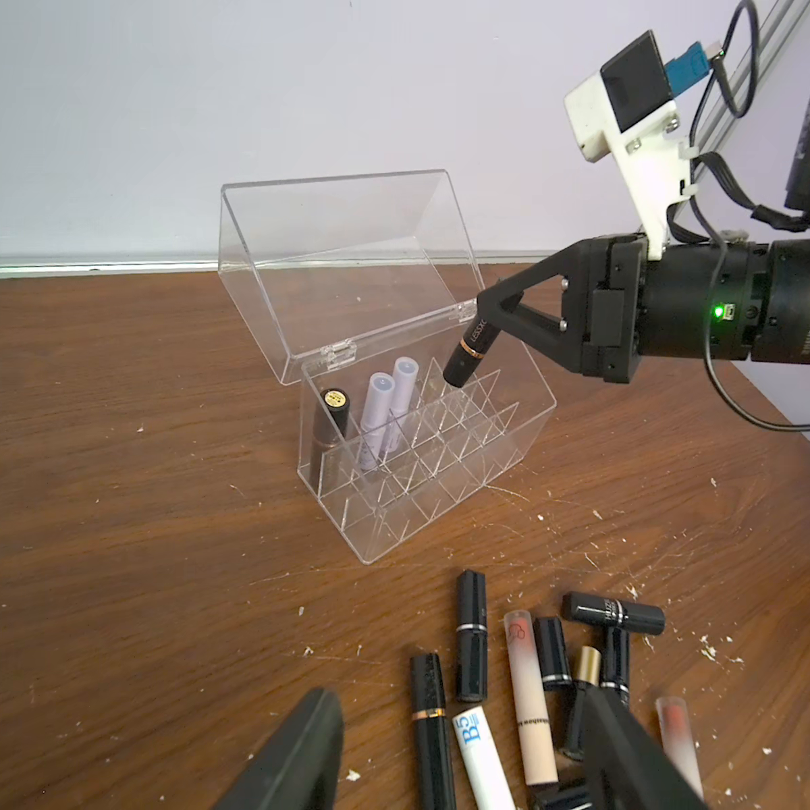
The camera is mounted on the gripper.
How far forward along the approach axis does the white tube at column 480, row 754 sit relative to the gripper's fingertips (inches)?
3.5 inches
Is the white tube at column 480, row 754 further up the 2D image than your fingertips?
No
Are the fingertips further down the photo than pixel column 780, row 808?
No
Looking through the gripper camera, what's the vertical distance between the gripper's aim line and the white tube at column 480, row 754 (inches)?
6.7 inches down
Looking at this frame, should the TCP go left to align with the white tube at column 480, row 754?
No
